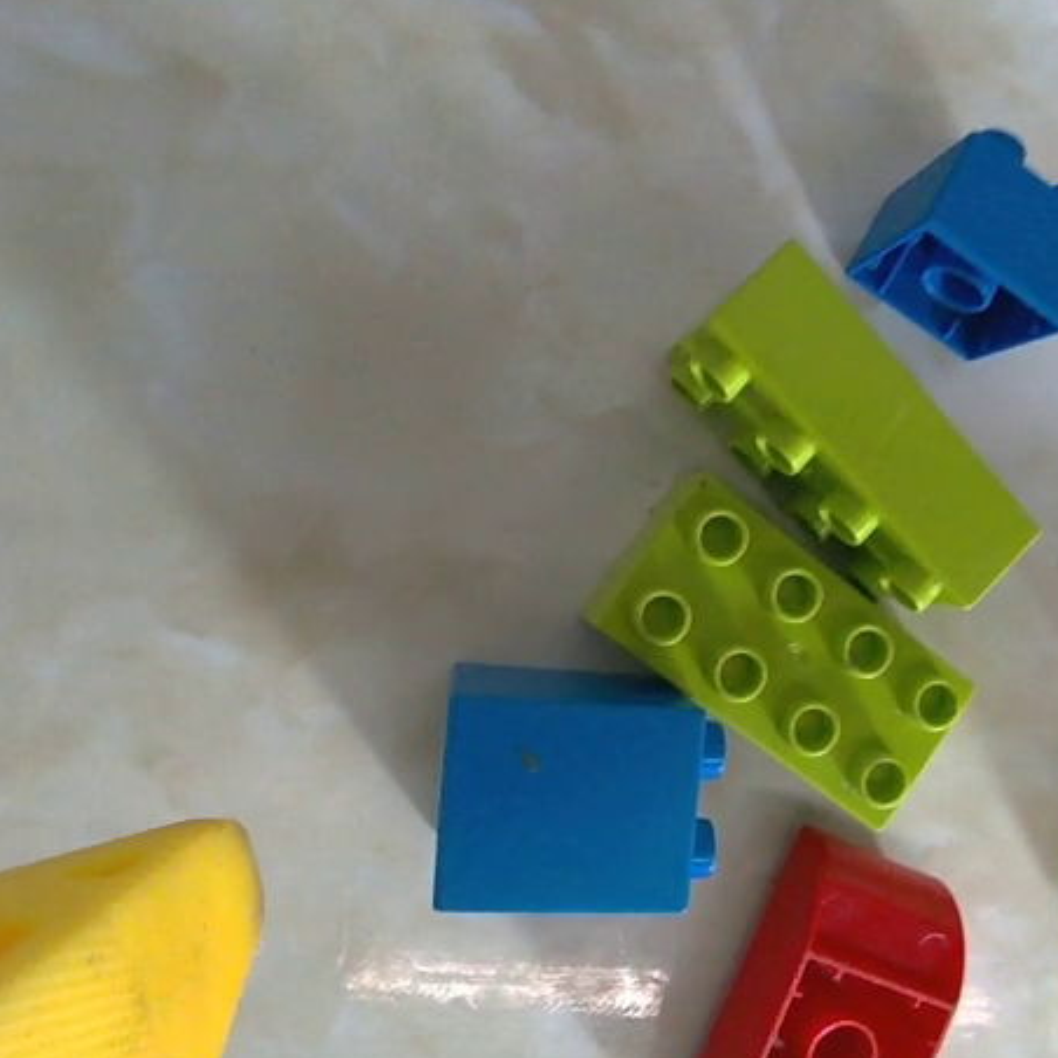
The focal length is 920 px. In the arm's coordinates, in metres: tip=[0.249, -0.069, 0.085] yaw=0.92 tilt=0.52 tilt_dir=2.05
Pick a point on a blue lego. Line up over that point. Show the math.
Blue lego: at (981, 249)
Going straight down, the gripper lands at: (591, 770)
Gap right in the image ≈ 0.063 m
Gap up in the image ≈ 0.082 m
Image right, in the arm's axes = (cos(yaw), sin(yaw)) = (cos(0.92), sin(0.92)) = (0.606, 0.796)
Image up, in the arm's axes = (-sin(yaw), cos(yaw)) = (-0.796, 0.606)
Move = gap right * image right + gap up * image up = 0.063 * (0.606, 0.796) + 0.082 * (-0.796, 0.606) = (-0.027, 0.100) m
Target = tip + move = (0.249, -0.069) + (-0.027, 0.100) = (0.222, 0.031) m
Distance to move = sqrt((-0.027)^2 + 0.100^2) = 0.104 m
Already lined up (within 0.02 m)? 0.104 >= 0.02, so no
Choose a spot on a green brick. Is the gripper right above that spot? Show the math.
Green brick: at (715, 598)
Going straight down, the gripper lands at: (591, 770)
Gap right in the image ≈ 0.023 m
Gap up in the image ≈ 0.025 m
Image right, in the arm's axes = (cos(yaw), sin(yaw)) = (cos(0.92), sin(0.92)) = (0.606, 0.796)
Image up, in the arm's axes = (-sin(yaw), cos(yaw)) = (-0.796, 0.606)
Move = gap right * image right + gap up * image up = 0.023 * (0.606, 0.796) + 0.025 * (-0.796, 0.606) = (-0.006, 0.033) m
Target = tip + move = (0.249, -0.069) + (-0.006, 0.033) = (0.243, -0.036) m
Distance to move = sqrt((-0.006)^2 + 0.033^2) = 0.034 m
Lined up (within 0.02 m)? 0.034 >= 0.02, so no
